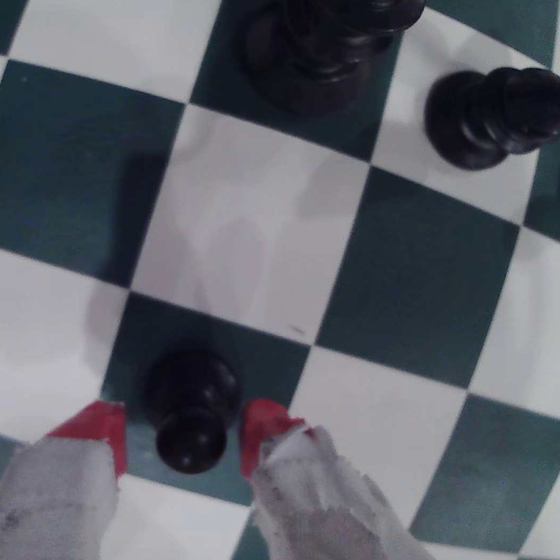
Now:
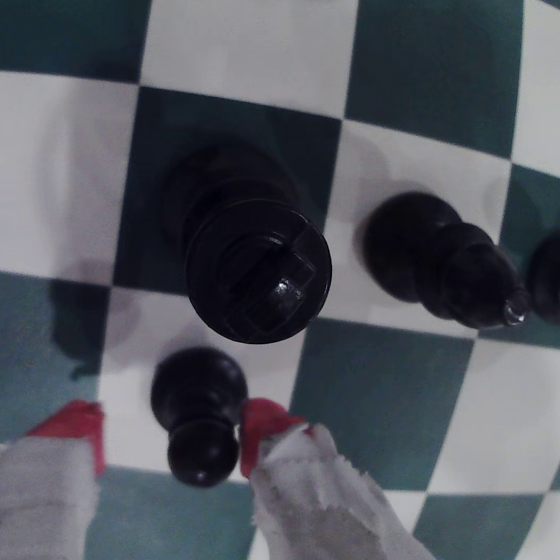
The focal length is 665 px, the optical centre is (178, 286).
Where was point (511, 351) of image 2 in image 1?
[551, 249]
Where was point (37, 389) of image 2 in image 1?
[85, 204]
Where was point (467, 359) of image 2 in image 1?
[512, 246]
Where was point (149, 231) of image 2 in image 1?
[226, 61]
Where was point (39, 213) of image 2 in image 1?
[124, 31]
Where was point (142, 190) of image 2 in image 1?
[226, 25]
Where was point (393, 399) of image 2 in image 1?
[442, 273]
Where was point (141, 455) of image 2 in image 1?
[181, 293]
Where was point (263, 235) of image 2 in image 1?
out of view
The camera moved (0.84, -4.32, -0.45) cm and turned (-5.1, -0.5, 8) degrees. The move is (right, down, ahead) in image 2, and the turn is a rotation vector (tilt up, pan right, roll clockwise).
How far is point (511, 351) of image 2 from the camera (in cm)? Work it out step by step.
Match in image 1: (551, 249)
Lens distortion: too large to triangulate
Estimated depth ~ 12.2 cm
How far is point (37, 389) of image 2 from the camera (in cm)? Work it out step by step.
Match in image 1: (85, 204)
Lens distortion: small
Corrected for the turn = (85, 204) rotated by (5.1, 0.5, -8) degrees = (75, 157)
Parallax in y = 157 - 389 = -232 px
Pixels from centre = 157 - 286 = -129 px
Depth = (focal length * move down - pixels from centre * move ahead) / parallax = (665 * (-4.32) - (-129) * (-0.45)) / (-232) = (-2872.8 - 58.05) / (-232) = -2930.85 / (-232) = 12.6 cm
